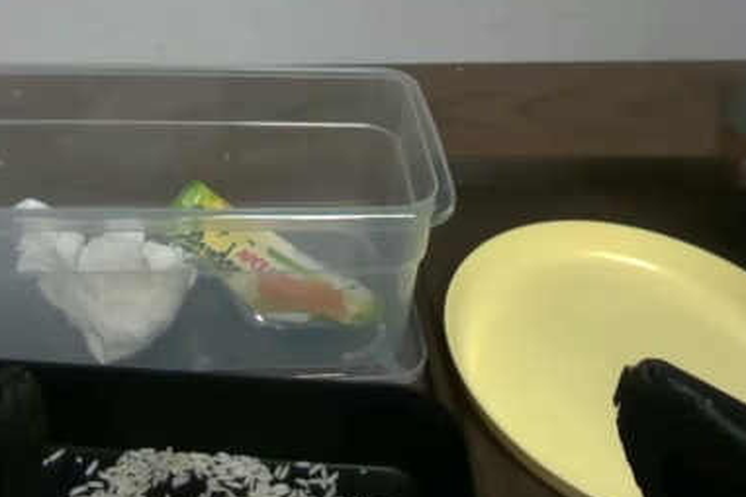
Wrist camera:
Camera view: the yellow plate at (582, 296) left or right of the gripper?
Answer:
Right.
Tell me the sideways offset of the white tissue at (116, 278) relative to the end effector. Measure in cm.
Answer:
8.5 cm left.
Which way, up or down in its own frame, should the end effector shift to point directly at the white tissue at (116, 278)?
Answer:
Down.
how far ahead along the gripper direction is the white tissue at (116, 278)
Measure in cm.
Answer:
14.1 cm.
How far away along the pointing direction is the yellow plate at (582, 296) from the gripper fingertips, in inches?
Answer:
8.3 in.
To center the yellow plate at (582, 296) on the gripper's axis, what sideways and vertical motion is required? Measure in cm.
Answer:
13.9 cm right; 14.0 cm down.
